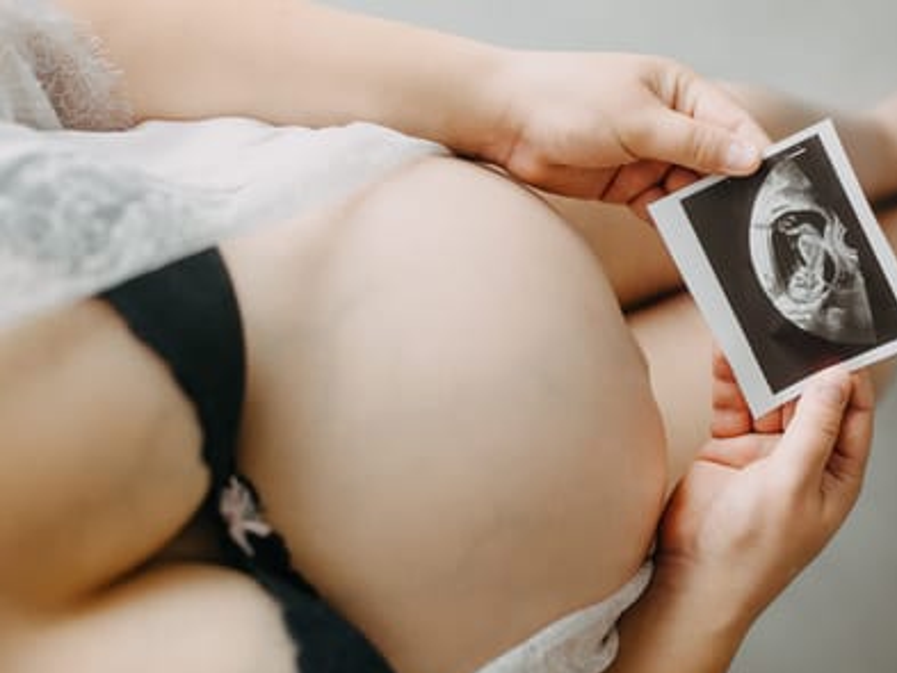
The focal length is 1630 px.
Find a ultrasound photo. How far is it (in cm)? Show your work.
Location: (790, 268)
Edges: (731, 179), (857, 368)
Apparent span = √((857 - 731)² + (368 - 179)²) = 227 px
True span ≈ 9.8 cm
Distance = focal length · true span / apparent span = 1630 · 9.8 / 227 = 70.4 cm
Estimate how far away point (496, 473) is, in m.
0.59
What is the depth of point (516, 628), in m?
0.60
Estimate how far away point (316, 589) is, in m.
0.59
